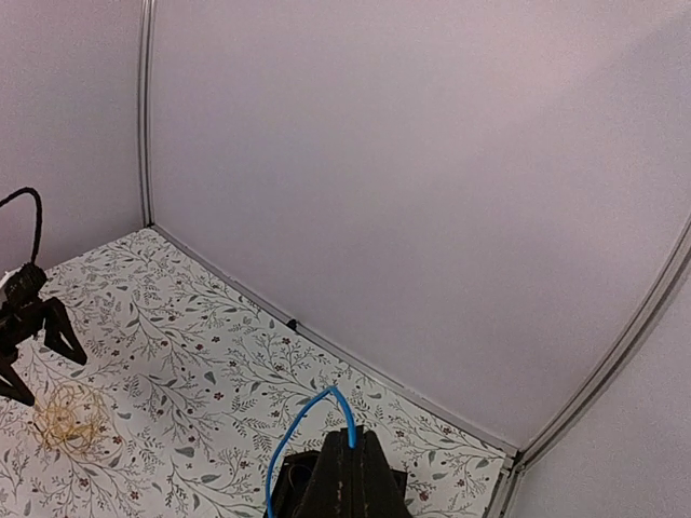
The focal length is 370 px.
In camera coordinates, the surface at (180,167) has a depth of 86 centimetres.
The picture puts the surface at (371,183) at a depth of 58 centimetres.
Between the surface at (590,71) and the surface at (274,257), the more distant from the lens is the surface at (274,257).
